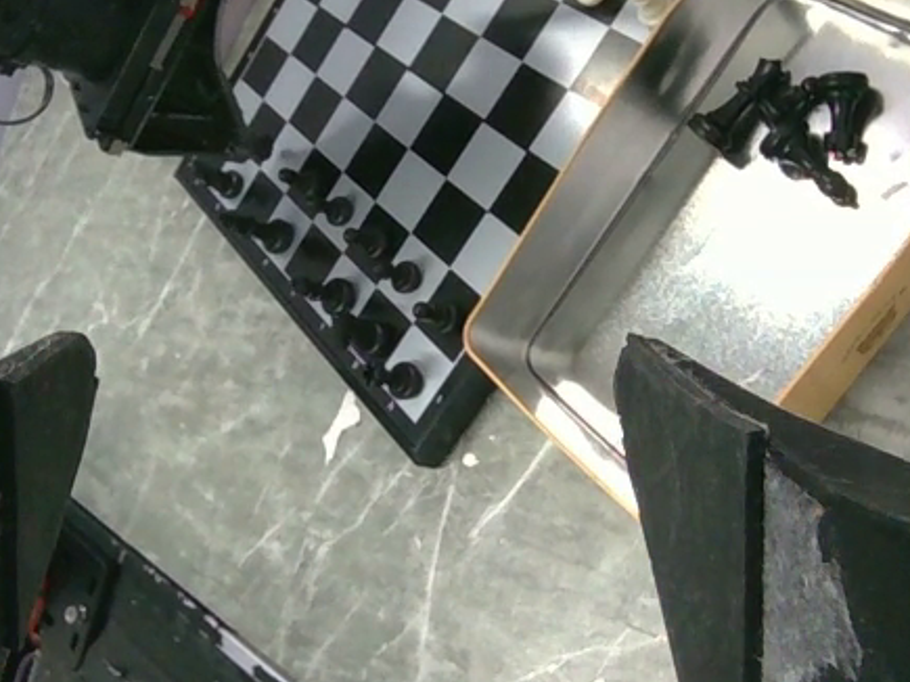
For the metal tray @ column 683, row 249, what's the left/right correction for the gripper? Round it. Tell me briefly.
Answer:
Approximately 0.12 m to the right.
What is the current distance between the fingertips and the board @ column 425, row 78? Round it. Tell me briefly.
Answer:
Estimated at 0.33 m.
Moving forward 0.067 m along where it's aimed, does the hand stay short of the metal tray? Yes or no?
Answer:
yes
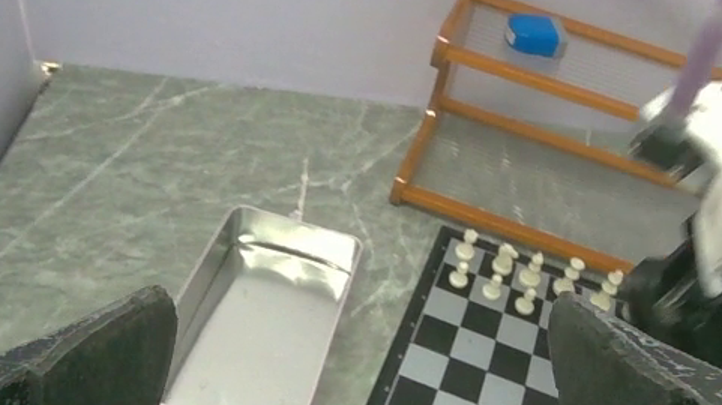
For the metal tray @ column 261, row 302, what's the left/right correction for the gripper? Round it. Tell me briefly.
Answer:
Approximately 0.10 m to the left.
Moving forward 0.1 m along where it's aimed, does the hand stay short of the metal tray? Yes or no?
Answer:
yes
